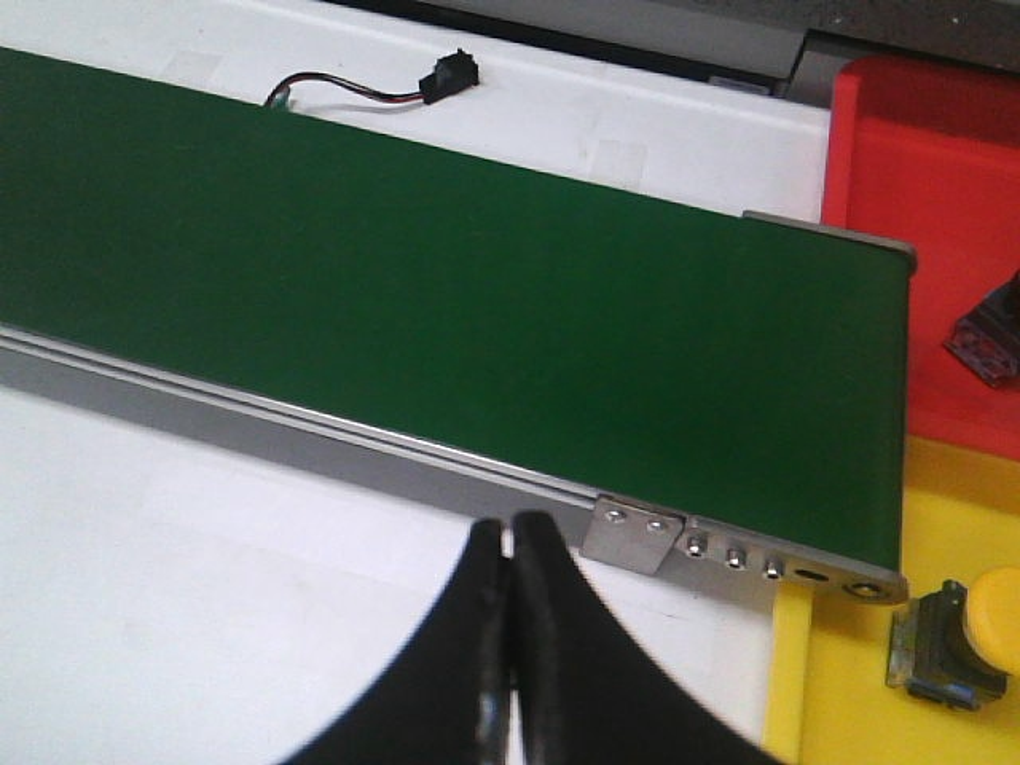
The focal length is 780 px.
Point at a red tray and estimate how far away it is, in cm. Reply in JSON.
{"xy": [921, 171], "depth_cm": 47.2}
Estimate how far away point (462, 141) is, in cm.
47.8
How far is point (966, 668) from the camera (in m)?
0.29
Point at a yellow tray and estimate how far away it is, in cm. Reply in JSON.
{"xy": [834, 713], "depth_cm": 31.9}
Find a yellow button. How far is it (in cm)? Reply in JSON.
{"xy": [993, 596], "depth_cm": 26.8}
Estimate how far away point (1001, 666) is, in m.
0.26
